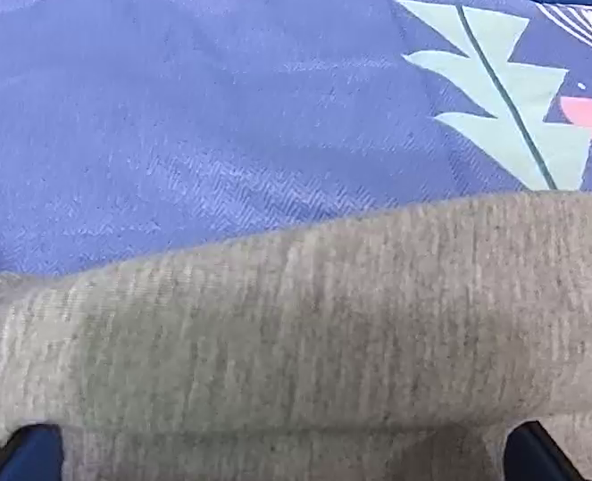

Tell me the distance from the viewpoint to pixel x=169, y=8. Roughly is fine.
Approximately 279 millimeters.
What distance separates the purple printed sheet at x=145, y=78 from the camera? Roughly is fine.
Maybe 245 millimeters.
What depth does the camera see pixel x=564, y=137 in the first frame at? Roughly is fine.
That's 240 millimeters.
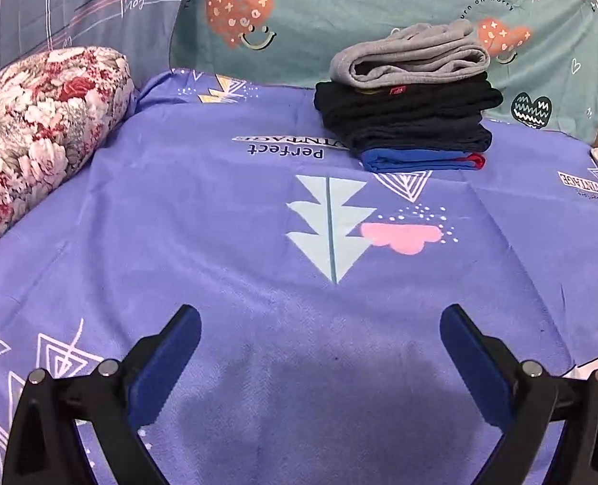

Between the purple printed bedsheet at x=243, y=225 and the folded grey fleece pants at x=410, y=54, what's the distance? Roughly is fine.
About 310 millimeters apart.
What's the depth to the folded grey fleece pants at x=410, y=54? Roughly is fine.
Looks like 315 millimeters.
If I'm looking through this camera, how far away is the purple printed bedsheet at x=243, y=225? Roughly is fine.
It's 296 millimeters away.
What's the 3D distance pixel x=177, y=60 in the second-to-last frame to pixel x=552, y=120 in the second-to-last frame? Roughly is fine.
roughly 186 millimeters
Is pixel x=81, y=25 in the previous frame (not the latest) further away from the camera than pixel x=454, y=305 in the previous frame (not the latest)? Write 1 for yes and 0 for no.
1
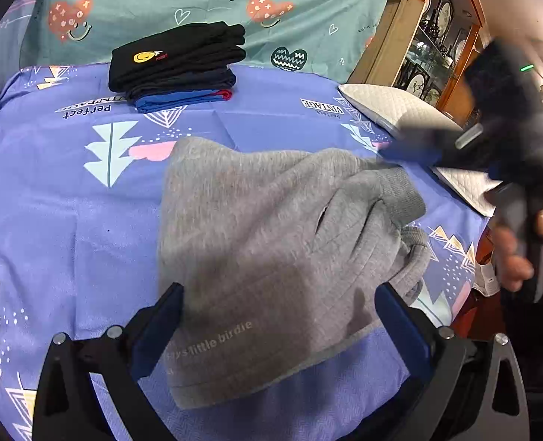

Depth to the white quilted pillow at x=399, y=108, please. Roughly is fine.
Close to 634 millimeters.
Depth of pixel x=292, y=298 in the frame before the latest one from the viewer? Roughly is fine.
Close to 231 millimeters.
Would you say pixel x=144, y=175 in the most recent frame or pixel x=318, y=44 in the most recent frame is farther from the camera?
Pixel x=318, y=44 in the most recent frame, it's more distant.
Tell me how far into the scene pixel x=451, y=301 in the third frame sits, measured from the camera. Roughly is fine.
Depth: 225 millimeters.
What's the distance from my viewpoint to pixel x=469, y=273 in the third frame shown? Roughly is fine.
The camera is 277 millimeters from pixel x=469, y=273 in the third frame shown.
